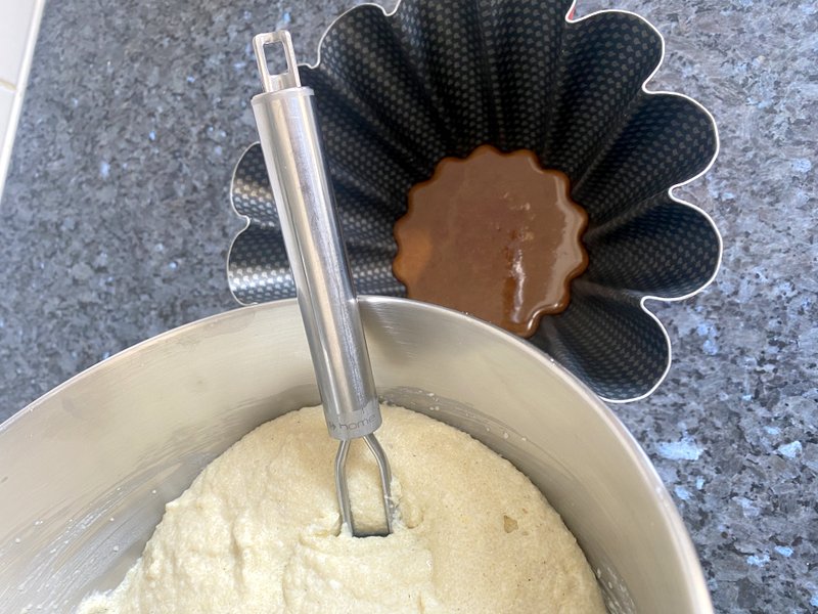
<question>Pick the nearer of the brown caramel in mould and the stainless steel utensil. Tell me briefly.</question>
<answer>It's the stainless steel utensil.</answer>
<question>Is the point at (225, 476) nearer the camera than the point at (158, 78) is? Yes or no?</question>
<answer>yes</answer>
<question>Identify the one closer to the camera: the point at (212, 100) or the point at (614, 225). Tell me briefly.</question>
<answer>The point at (614, 225), I think.</answer>
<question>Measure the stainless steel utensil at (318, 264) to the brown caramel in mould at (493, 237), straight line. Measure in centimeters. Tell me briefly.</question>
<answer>Estimated: 10.6 centimeters.</answer>
